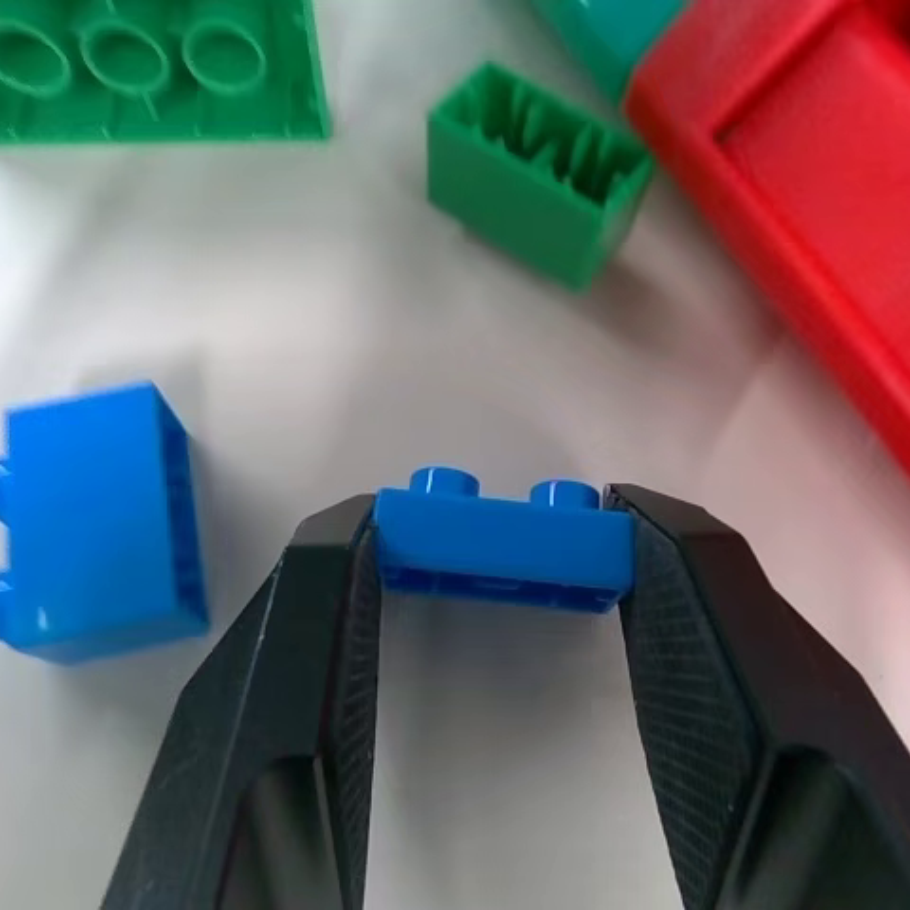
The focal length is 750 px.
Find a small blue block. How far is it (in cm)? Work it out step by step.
Position in the image: (548, 550)
Edges: (376, 523), (632, 552)
Apparent size = √((632 - 376)² + (552 - 523)²) = 258 px
Real size ≈ 3.0 cm
Depth = focal length × real size / apparent size = 750 × 3.0 / 258 = 8.7 cm
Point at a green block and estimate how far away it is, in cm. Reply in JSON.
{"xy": [527, 169], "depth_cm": 10.7}
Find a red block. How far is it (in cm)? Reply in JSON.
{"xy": [876, 150], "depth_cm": 8.6}
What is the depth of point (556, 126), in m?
0.110
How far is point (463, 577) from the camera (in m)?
0.088
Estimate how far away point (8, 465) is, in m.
0.093
